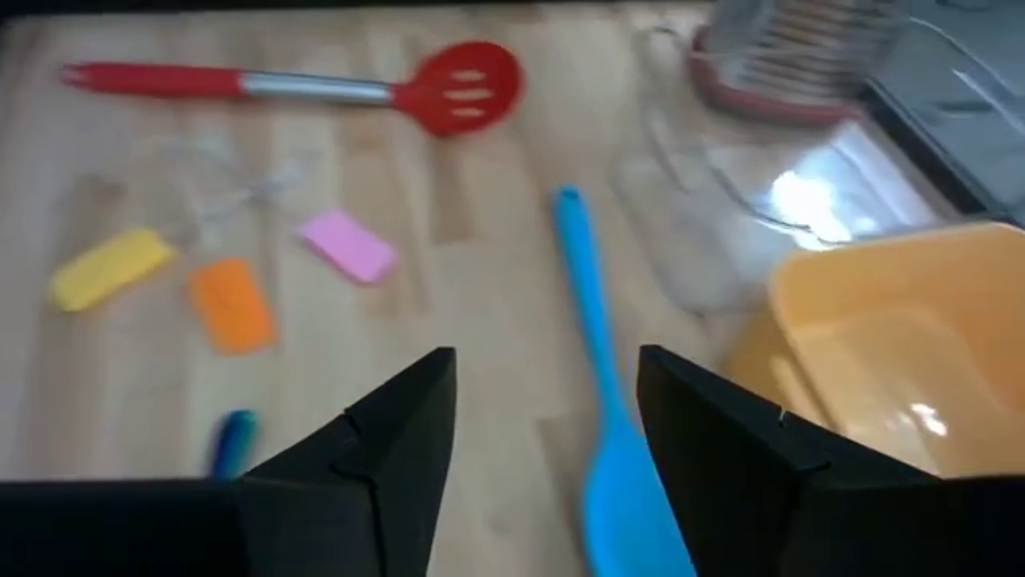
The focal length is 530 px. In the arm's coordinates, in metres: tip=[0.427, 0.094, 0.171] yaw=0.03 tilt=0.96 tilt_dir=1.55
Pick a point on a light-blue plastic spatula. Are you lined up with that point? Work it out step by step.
Light-blue plastic spatula: at (631, 531)
Spot straight below the gripper: (503, 530)
Offset right in the image ~ 0.063 m
Offset up in the image ~ 0.000 m
Image right, in the arm's axes = (cos(yaw), sin(yaw)) = (cos(0.03), sin(0.03)) = (1.000, 0.030)
Image up, in the arm's axes = (-sin(yaw), cos(yaw)) = (-0.030, 1.000)
Move = offset right * image right + offset up * image up = 0.063 * (1.000, 0.030) + 0.000 * (-0.030, 1.000) = (0.063, 0.002) m
New position = tip + move = (0.427, 0.094) + (0.063, 0.002) = (0.490, 0.096) m
Length of the move = sqrt(0.063**2 + 0.002**2) = 0.063 m
Lined up (within 0.02 m)? 0.063 >= 0.02, so no
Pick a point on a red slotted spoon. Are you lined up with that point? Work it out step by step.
Red slotted spoon: at (460, 93)
Spot straight below the gripper: (503, 530)
Offset right in the image ~ -0.039 m
Offset up in the image ~ 0.304 m
Image right, in the arm's axes = (cos(yaw), sin(yaw)) = (cos(0.03), sin(0.03)) = (1.000, 0.030)
Image up, in the arm's axes = (-sin(yaw), cos(yaw)) = (-0.030, 1.000)
Move = offset right * image right + offset up * image up = -0.039 * (1.000, 0.030) + 0.304 * (-0.030, 1.000) = (-0.048, 0.303) m
New position = tip + move = (0.427, 0.094) + (-0.048, 0.303) = (0.379, 0.397) m
Length of the move = sqrt((-0.048)**2 + 0.303**2) = 0.307 m
Lined up (within 0.02 m)? 0.307 >= 0.02, so no
